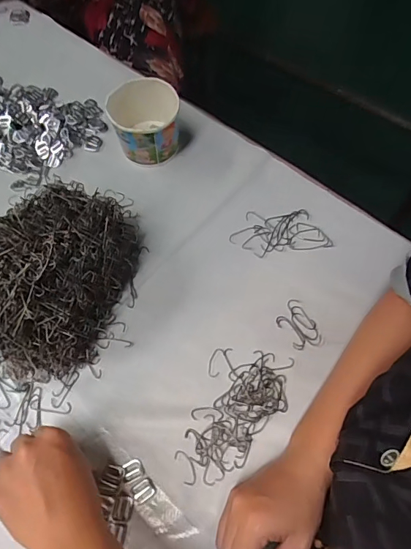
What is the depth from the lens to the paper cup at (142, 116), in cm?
54.9
